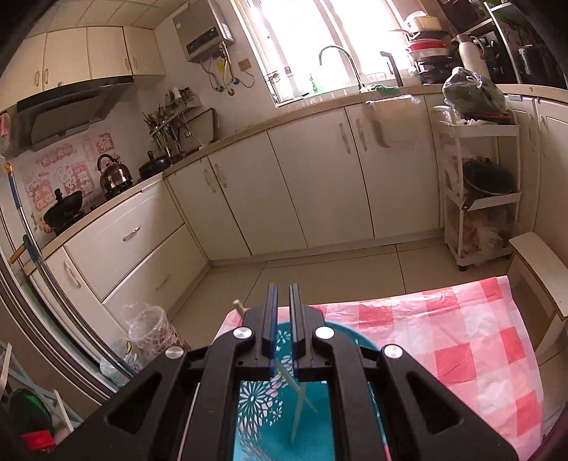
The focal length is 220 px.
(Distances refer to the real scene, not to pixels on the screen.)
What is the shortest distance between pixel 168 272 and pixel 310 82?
1.63m

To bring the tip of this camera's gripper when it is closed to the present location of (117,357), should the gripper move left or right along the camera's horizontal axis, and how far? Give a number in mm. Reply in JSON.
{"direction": "left", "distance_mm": 572}

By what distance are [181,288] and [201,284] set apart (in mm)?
163

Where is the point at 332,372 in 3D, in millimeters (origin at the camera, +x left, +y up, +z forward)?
(-17, -48, 66)

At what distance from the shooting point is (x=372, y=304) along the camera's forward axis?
32.4 cm

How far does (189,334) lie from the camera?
1.03 m

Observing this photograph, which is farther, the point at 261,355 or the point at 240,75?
the point at 240,75

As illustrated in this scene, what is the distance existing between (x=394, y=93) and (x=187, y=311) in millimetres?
1625

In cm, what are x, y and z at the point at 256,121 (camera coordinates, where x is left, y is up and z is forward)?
(20.8, 88.3, 148.3)

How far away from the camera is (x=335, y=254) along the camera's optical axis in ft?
4.11

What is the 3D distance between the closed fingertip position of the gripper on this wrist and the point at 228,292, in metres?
1.22

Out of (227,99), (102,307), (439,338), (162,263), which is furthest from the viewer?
(227,99)

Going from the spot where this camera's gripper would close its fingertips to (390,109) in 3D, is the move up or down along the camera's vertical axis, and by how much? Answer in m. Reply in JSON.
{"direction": "up", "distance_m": 0.554}

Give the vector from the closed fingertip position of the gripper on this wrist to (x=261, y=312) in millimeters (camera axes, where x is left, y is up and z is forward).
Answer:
(12, 1, -30)

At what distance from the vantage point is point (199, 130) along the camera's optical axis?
150.3 cm

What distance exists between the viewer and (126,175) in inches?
44.92

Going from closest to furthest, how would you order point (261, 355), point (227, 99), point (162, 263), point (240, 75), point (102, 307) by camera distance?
point (261, 355) → point (102, 307) → point (162, 263) → point (240, 75) → point (227, 99)

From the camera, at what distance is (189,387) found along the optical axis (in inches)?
2.43

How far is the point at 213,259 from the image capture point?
1.55 meters

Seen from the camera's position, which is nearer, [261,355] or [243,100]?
[261,355]

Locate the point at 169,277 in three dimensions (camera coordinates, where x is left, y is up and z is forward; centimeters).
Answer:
(70.7, -24.3, 120.9)

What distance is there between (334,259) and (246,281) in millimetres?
537

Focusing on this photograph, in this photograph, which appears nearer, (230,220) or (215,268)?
(230,220)

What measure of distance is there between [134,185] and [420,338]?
140.5 cm

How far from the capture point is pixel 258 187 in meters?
1.16

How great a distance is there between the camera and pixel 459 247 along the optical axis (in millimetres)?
749

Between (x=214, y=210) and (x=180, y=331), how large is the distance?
0.76m
